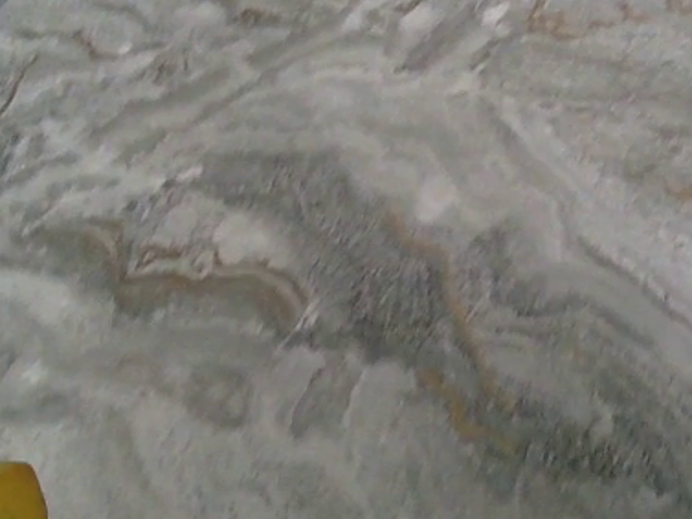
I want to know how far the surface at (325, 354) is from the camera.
17.9 cm
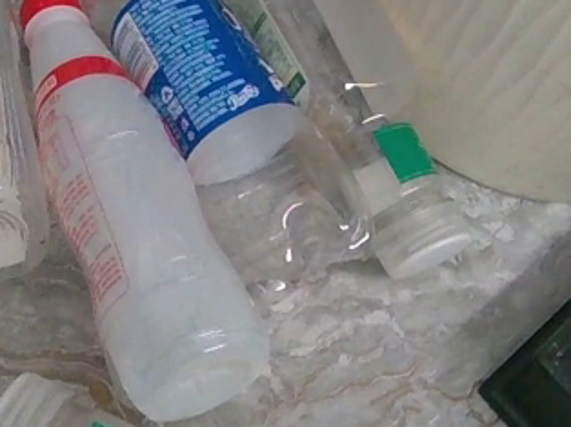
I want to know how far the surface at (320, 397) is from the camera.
29.3 cm
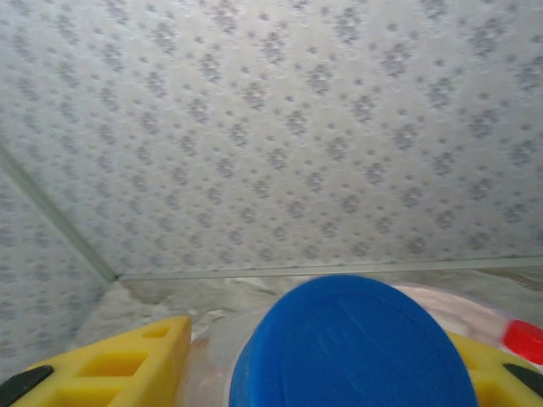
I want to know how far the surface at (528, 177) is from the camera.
55.1 cm
